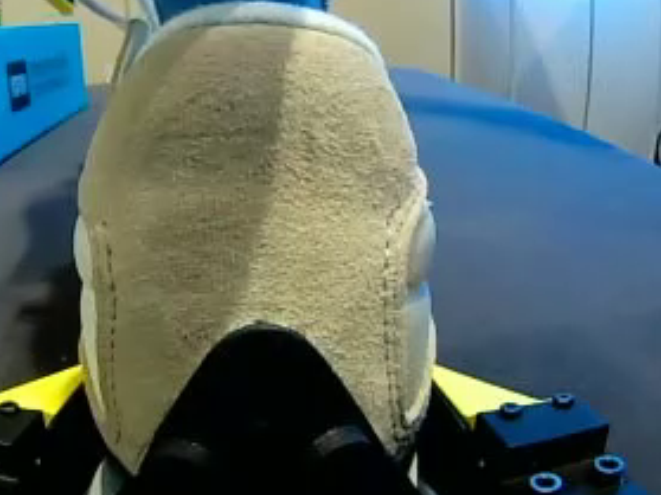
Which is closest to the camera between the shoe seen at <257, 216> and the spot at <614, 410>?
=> the shoe seen at <257, 216>
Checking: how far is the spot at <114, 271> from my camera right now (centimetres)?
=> 7.5 cm
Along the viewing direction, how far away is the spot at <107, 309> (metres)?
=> 0.076 m
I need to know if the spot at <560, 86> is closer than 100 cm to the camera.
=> no
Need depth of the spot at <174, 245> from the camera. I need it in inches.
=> 2.9 in
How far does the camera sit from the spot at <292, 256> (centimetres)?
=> 7.5 cm
